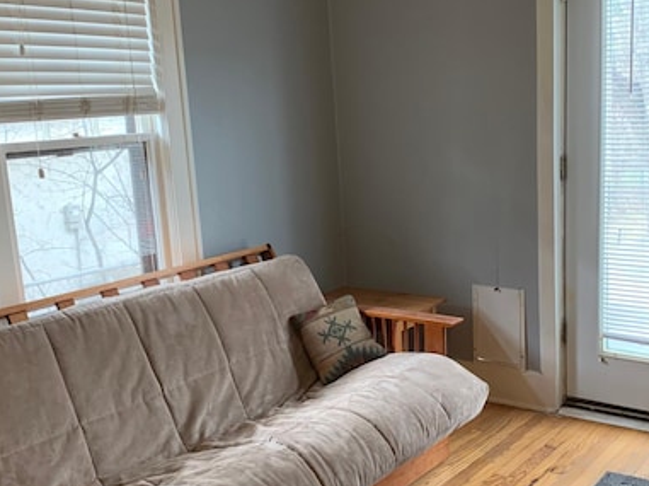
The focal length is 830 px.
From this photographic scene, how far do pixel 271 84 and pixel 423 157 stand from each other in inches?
29.3

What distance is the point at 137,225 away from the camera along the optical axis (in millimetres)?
3197

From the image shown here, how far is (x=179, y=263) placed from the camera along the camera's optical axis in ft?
10.8

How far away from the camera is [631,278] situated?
3.29 metres

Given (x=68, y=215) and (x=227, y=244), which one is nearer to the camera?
(x=68, y=215)

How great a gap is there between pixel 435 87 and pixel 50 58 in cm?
161

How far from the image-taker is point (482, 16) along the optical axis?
3.48 metres

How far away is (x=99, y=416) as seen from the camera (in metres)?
2.54

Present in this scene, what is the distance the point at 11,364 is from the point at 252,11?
5.97 feet

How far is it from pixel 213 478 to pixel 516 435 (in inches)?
60.3

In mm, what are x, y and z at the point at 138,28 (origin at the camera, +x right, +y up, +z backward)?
(-670, 778, -3116)

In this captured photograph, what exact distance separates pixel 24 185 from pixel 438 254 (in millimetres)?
1804

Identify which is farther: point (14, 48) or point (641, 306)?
point (641, 306)

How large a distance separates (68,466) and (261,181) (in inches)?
62.5

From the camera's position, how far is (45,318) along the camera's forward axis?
2.63 m

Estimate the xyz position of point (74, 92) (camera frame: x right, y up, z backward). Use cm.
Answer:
(-85, 51, -294)

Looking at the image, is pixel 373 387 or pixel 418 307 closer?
pixel 373 387

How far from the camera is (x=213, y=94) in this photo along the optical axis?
3.40 m

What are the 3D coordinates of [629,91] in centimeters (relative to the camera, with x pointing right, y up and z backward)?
(119, 59, -318)

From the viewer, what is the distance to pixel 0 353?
244 cm

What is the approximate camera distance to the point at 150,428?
2.63m
